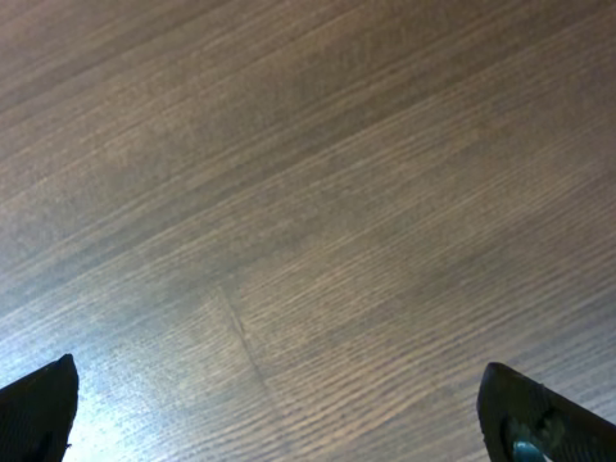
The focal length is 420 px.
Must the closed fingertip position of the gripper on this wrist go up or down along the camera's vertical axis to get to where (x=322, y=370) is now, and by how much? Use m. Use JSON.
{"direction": "down", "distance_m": 0.038}

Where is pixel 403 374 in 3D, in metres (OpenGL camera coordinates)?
(0.048, -0.072, -0.214)

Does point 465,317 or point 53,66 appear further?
point 53,66

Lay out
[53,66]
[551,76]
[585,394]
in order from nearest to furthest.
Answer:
[585,394]
[551,76]
[53,66]

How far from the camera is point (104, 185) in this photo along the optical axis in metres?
0.247

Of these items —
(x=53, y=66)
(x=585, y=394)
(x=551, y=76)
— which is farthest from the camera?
(x=53, y=66)

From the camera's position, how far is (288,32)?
0.844ft

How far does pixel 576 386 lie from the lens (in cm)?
20.7

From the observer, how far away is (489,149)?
9.19 inches

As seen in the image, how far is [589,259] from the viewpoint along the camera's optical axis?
0.717ft

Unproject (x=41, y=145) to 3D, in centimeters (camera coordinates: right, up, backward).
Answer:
(-17.2, 5.5, -25.6)

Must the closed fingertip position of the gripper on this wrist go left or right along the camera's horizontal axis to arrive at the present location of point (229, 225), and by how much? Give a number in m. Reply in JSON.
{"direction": "left", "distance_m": 0.038}

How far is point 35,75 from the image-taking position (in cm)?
26.7

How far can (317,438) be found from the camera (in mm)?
211

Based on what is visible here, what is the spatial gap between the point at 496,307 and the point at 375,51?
0.521ft

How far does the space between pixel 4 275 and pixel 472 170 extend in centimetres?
28.2

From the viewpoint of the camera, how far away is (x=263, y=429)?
213 millimetres

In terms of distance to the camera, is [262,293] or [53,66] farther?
[53,66]

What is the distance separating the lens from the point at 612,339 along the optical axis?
21.0 centimetres

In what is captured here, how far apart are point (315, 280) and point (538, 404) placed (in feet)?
0.505

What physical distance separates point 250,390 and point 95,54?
0.235 m

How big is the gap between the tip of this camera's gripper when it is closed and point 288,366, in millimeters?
129

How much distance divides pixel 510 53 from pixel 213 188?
0.611ft

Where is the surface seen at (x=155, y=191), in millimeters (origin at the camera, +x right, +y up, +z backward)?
(-91, 23, -244)

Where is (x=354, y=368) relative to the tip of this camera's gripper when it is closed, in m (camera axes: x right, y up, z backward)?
(0.031, -0.036, -0.121)

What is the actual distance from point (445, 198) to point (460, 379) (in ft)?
0.305
